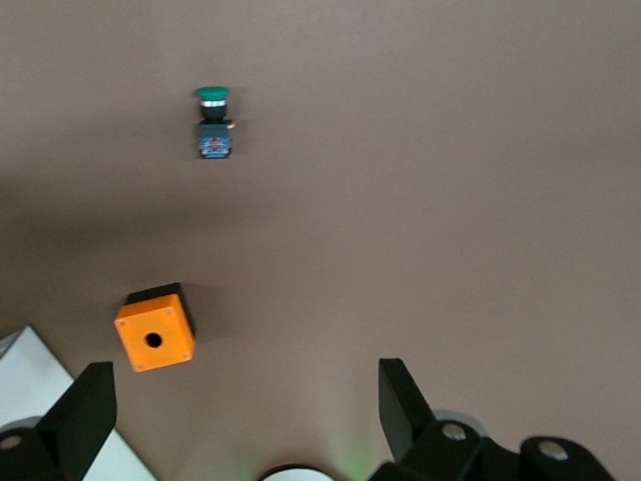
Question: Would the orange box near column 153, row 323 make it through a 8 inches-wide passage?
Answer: Yes

